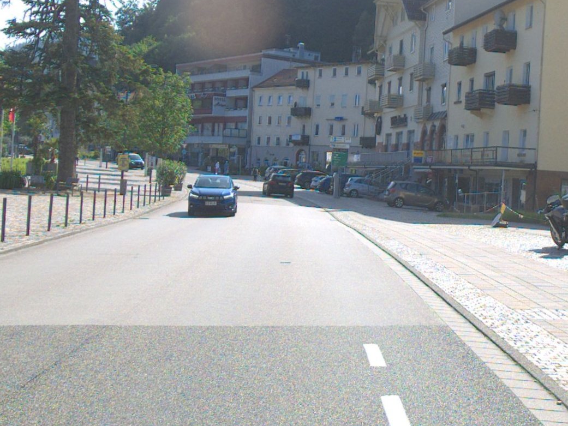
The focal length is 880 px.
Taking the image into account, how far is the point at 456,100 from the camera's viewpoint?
2470 inches

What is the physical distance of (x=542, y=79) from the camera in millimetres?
47597

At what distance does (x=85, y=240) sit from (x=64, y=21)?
26.7 m

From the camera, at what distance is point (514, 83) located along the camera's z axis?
51.5 m

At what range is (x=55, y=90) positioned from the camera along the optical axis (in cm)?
4507

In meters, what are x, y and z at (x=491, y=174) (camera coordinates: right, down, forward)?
(13.08, -2.27, 54.52)

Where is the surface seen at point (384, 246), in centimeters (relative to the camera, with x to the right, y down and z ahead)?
(242, 77, 2095)

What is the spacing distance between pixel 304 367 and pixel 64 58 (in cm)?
3919

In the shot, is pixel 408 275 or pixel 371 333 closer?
pixel 371 333

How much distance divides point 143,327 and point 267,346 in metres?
1.78

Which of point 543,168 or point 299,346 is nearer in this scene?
point 299,346

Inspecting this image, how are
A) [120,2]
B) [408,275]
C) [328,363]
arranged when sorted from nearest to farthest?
[328,363] → [408,275] → [120,2]

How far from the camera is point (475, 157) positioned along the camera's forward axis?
167 ft

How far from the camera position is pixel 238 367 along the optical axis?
7.32 m

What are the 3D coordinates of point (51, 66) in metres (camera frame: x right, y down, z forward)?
(-11.42, -6.92, 44.53)

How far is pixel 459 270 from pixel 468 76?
46861 mm

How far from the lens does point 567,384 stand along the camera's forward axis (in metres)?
6.65

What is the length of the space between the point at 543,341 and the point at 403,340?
55.0 inches

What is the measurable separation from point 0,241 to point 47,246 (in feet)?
3.48

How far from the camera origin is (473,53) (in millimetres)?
58603

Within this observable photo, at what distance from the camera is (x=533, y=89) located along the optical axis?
48693 millimetres

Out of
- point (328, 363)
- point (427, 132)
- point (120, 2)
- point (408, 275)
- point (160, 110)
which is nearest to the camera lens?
point (328, 363)

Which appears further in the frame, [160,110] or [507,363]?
[160,110]
